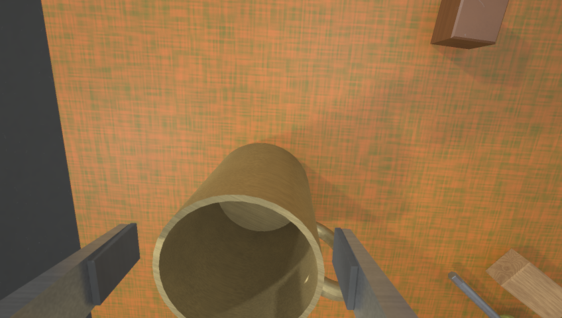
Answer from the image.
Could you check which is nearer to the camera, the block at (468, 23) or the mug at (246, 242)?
block
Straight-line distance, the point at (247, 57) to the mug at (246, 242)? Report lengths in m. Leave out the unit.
0.14
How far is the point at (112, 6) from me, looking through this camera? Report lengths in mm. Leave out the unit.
197
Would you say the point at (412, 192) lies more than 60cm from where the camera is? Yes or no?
no
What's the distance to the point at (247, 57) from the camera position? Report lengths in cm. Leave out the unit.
20
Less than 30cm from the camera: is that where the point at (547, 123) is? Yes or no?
yes
